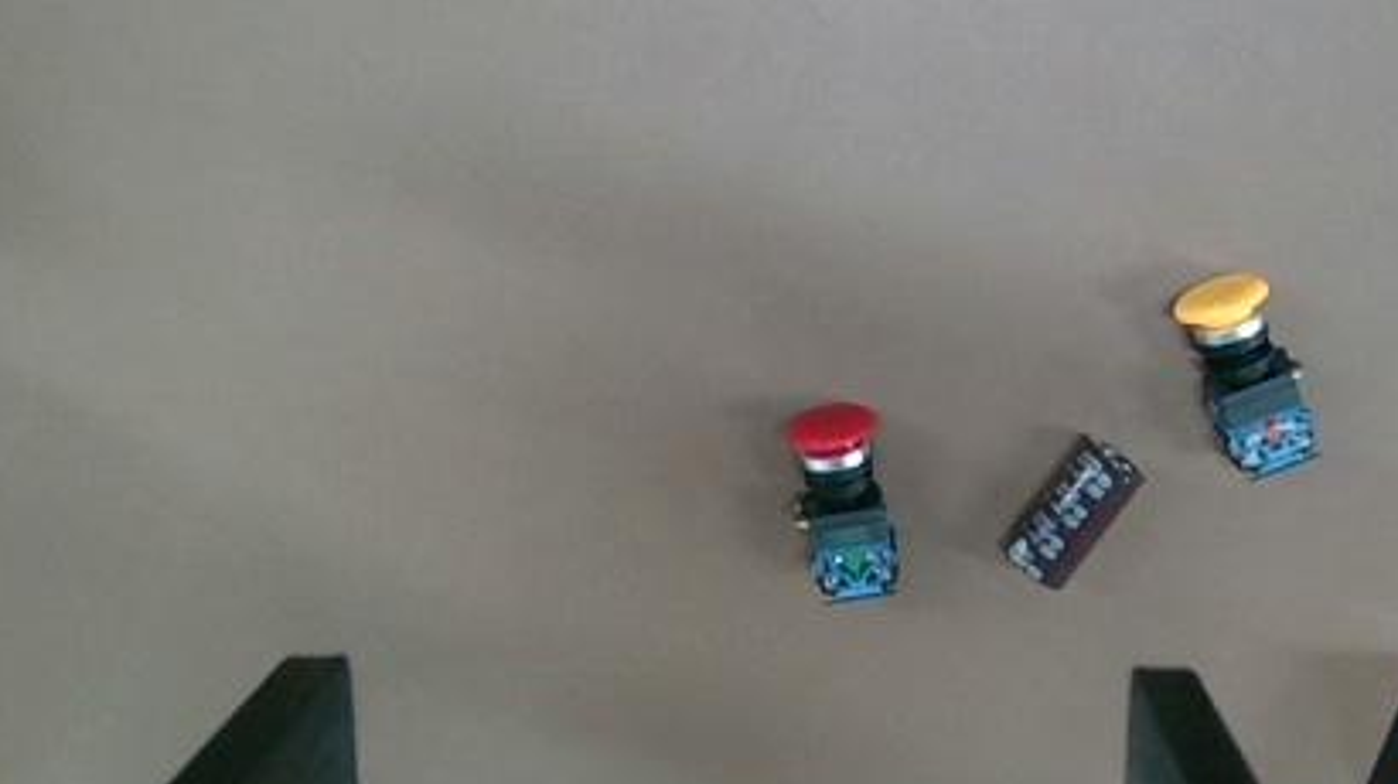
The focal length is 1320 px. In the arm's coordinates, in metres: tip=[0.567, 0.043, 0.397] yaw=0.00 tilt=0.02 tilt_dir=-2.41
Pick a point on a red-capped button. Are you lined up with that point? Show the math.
Red-capped button: pixel (837, 427)
Going straight down, the gripper lands at: (821, 238)
Error right in the picture ≈ 0.006 m
Error up in the picture ≈ -0.076 m
Picture right, in the arm's axes = (cos(yaw), sin(yaw)) = (cos(0.00), sin(0.00)) = (1.000, 0.000)
Picture up, in the arm's axes = (-sin(yaw), cos(yaw)) = (0.000, 1.000)
Move = error right × picture right + error up × picture up = 0.006 × (1.000, 0.000) + (-0.076) × (0.000, 1.000) = (0.006, -0.076) m
Target = tip + move = (0.567, 0.043) + (0.006, -0.076) = (0.573, -0.033) m
Distance to move = √(0.006² + (-0.076)²) = 0.076 m
Lined up (within 0.02 m)? 0.076 ≥ 0.02, so no
